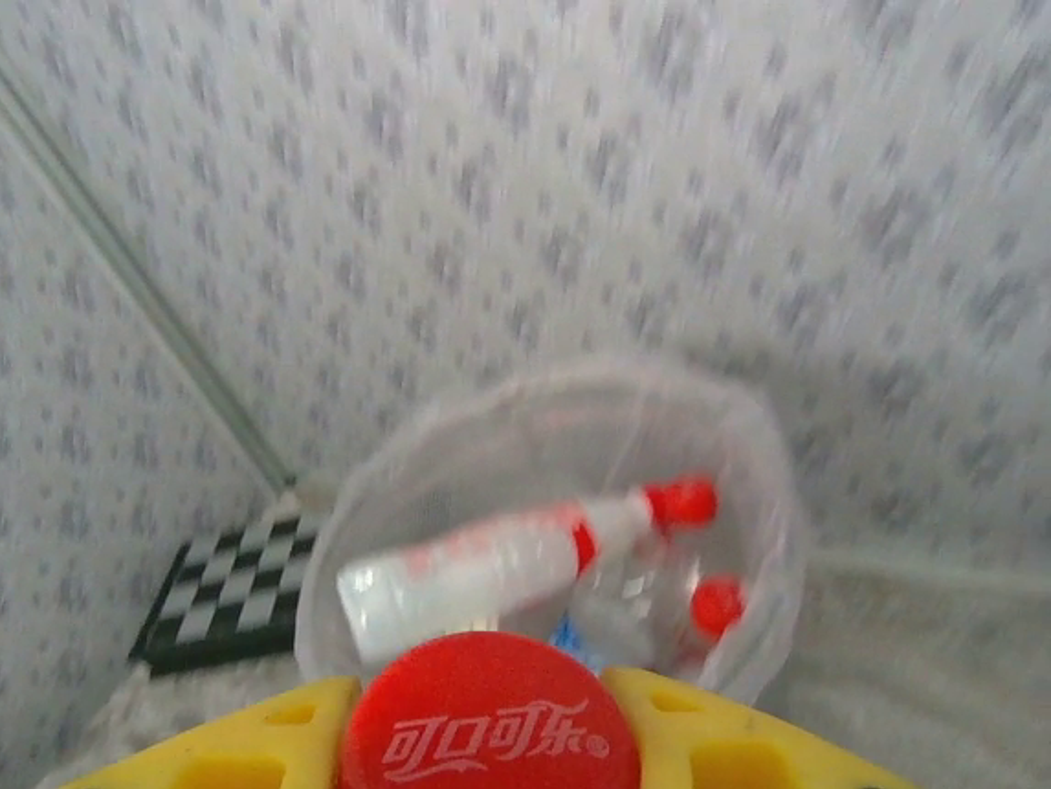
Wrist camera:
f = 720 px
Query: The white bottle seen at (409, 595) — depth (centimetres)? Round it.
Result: 38 centimetres
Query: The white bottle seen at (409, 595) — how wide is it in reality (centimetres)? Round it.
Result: 5 centimetres
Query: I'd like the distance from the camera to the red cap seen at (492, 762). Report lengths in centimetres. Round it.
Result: 7 centimetres
